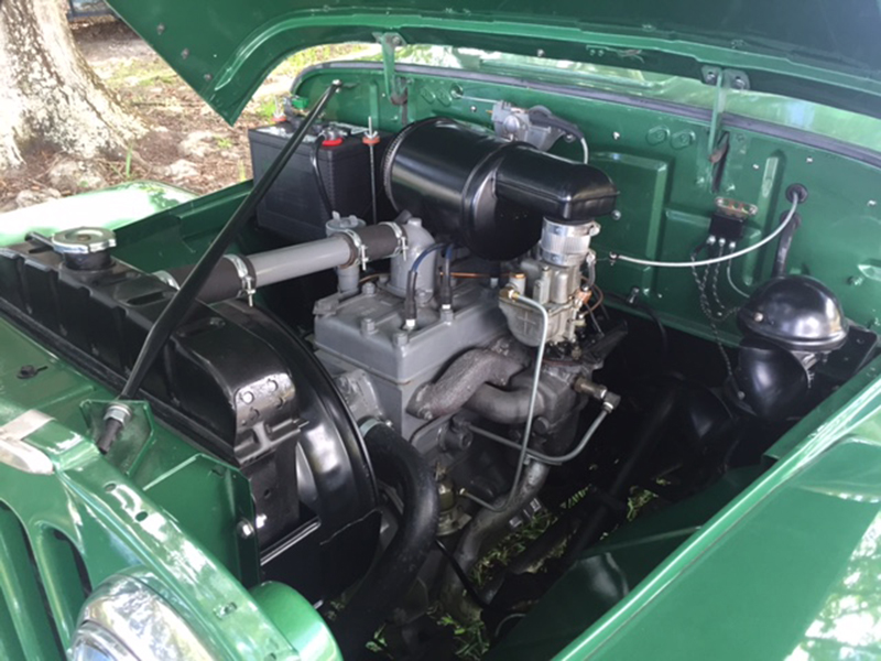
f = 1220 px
At what distance from the camera does the carburetor appear? (in meters) -> 1.72
To pick up the black dome cover, how wide is it across? (in meters) -> 0.14
How far from the camera would you say the metal bracket at (x=720, y=100) is? (in meters) -> 1.72
